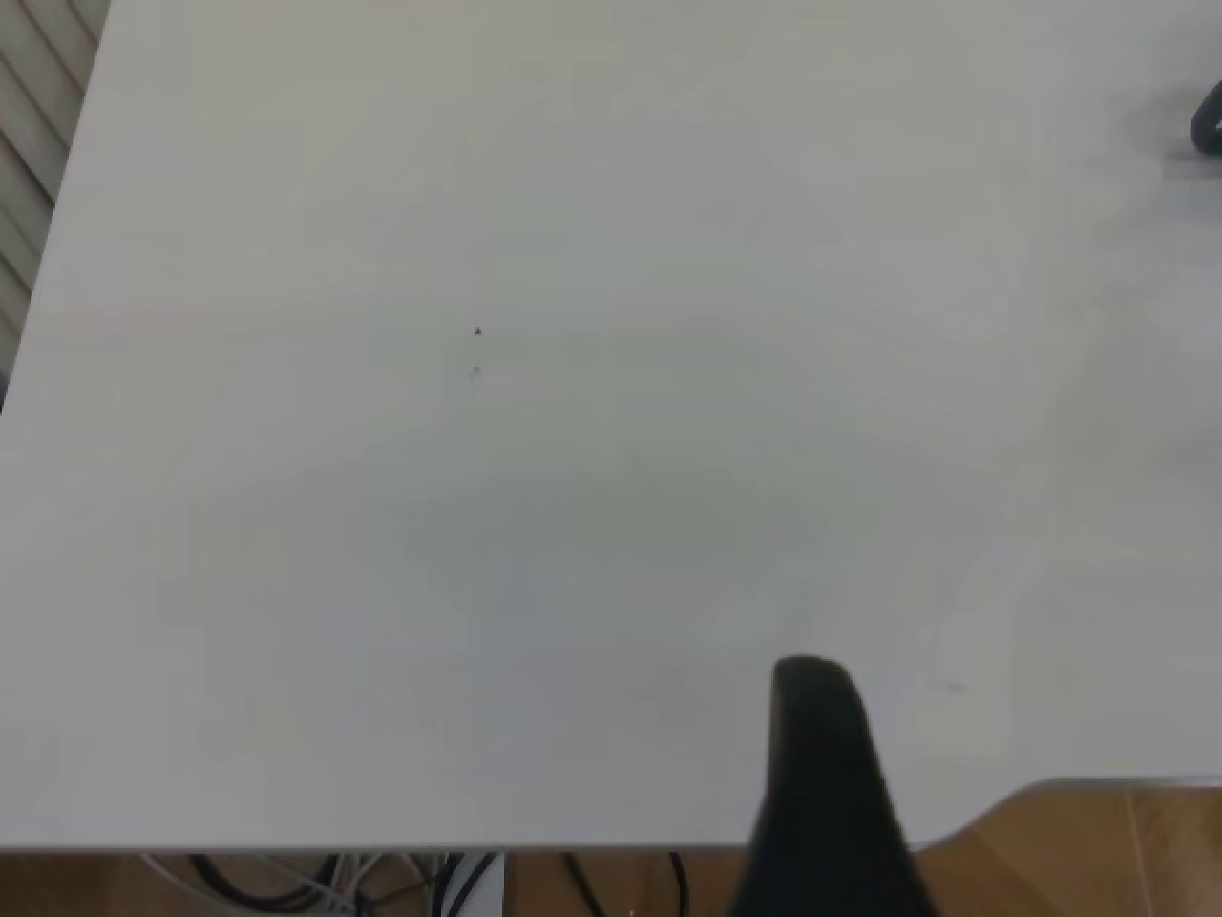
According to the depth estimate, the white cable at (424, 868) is 134.1 cm from the camera.
